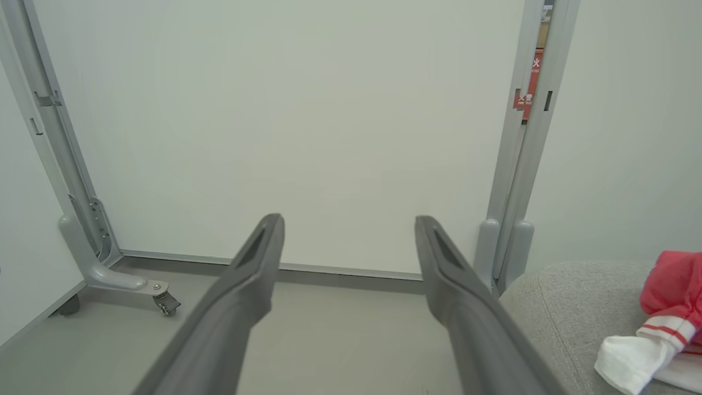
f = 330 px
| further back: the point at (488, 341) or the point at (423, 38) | the point at (423, 38) |
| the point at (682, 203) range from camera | 0.643 meters |
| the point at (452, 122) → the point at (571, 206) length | 0.303 meters |
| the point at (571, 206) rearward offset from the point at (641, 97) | 0.101 meters |
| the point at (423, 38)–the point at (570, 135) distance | 0.329 meters |
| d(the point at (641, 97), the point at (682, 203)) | 0.243 meters |
